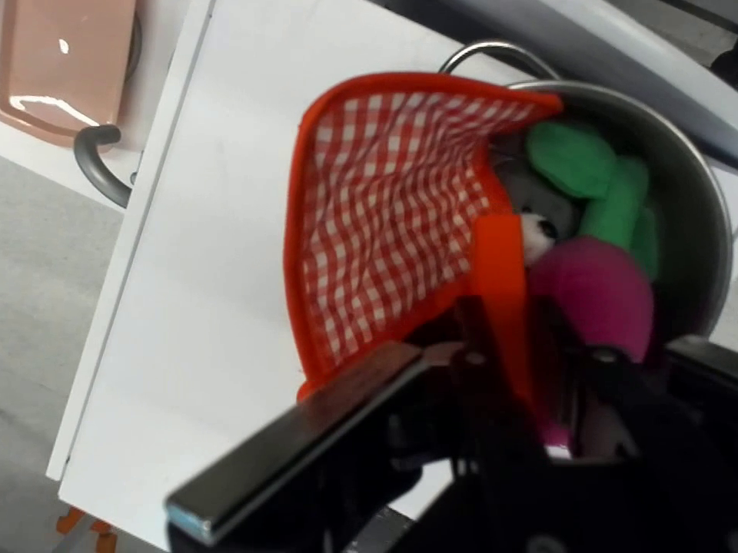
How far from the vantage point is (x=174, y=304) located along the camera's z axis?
0.29 metres

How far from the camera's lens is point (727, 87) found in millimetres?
183

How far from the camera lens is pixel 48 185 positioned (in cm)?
124.3

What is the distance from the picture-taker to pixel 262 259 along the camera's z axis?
0.884 ft

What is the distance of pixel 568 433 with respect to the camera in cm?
13.1

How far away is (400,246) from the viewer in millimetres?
193

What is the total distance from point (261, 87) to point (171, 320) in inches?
4.82

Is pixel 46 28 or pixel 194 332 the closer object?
pixel 194 332

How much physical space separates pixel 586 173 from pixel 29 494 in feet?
5.38

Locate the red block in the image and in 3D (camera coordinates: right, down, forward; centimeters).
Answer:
(499, 257), at (4.0, -0.6, 17.1)

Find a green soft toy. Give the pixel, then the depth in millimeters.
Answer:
(576, 162), 200 millimeters

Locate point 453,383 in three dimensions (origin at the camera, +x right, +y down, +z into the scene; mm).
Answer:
(19, 24, 124)

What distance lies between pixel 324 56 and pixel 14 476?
1.57 metres

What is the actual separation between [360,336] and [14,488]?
160.7cm

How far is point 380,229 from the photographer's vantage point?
188 mm

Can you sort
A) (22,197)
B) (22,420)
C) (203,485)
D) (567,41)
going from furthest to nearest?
(22,420)
(22,197)
(567,41)
(203,485)

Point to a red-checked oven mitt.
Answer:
(390, 208)

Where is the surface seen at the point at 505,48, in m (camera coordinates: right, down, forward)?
(0.053, -0.088, 0.214)

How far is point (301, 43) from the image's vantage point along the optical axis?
24.7 centimetres
